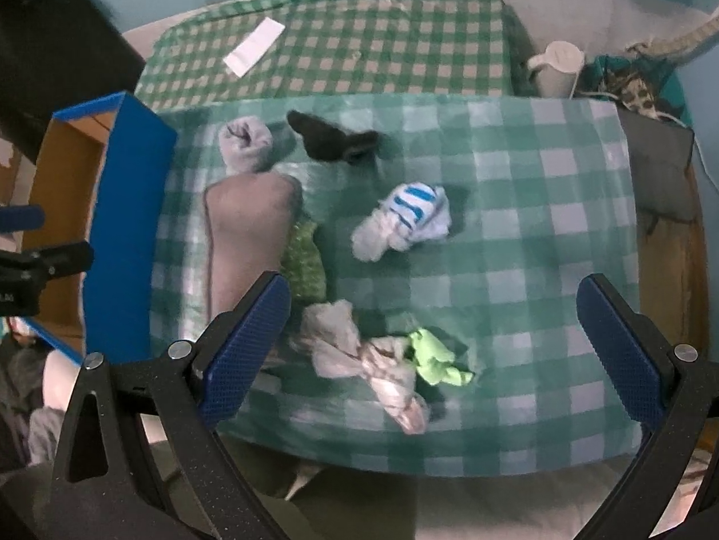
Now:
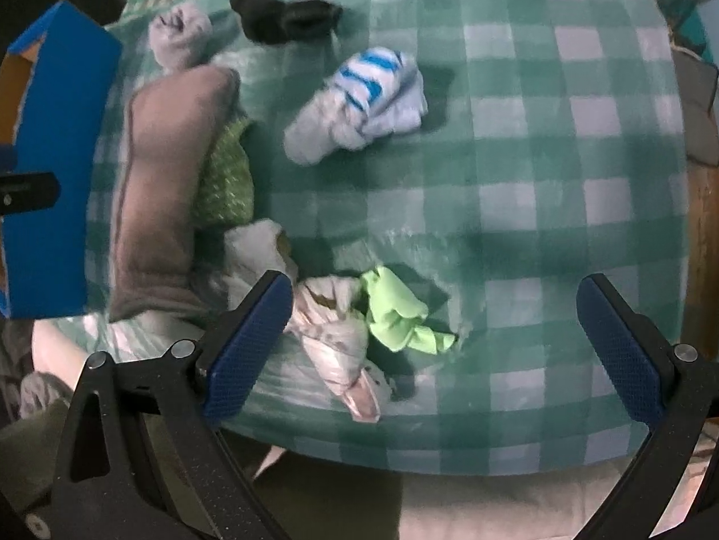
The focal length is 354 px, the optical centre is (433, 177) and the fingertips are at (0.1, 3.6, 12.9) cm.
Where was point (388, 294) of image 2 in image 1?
[429, 346]
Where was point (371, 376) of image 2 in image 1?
[418, 402]
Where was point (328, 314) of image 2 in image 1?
[389, 361]
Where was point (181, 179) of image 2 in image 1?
[264, 265]
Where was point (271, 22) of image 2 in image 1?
[331, 148]
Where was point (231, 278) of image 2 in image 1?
[312, 340]
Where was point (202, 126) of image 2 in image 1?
[279, 225]
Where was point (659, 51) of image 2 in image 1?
[620, 161]
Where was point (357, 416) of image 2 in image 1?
[409, 430]
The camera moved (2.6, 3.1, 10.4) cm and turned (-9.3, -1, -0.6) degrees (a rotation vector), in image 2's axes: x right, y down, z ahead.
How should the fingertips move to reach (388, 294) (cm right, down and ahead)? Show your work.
Match in image 1: (429, 346)
Lens distortion: small
Corrected for the turn = (429, 346) rotated by (9.3, 1, 0.6) degrees = (434, 280)
Shift in x = 434 − 388 = 46 px
Pixels from centre = 434 − 433 = 1 px
Depth = (focal length × move right − pixels from centre × move ahead) ÷ shift = (354 × 2.6 − 1 × 10.4) ÷ 46 = (920.4 − 10.4) ÷ 46 = 910 ÷ 46 = 19.8 cm
Right of the camera ≈ -2.6 cm
Down from the camera ≈ 6.8 cm
Offset = (right, down, depth) − fingertips = (-2.6, 6.8, 19.8) − (0.1, 3.6, 12.9) = (-2.7, 3.2, 6.9) cm
Between the fingers? no
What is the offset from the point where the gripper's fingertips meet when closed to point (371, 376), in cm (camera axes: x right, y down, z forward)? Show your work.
Match in image 1: (418, 402)
Lens distortion: too large to triangulate
Estimated depth ≈ 17.6 cm
Right of the camera ≈ -3.5 cm
Down from the camera ≈ 11.3 cm
Offset = (right, down, depth) − fingertips = (-3.5, 11.3, 17.6) − (0.1, 3.6, 12.9) = (-3.6, 7.7, 4.7) cm
Between the fingers? no
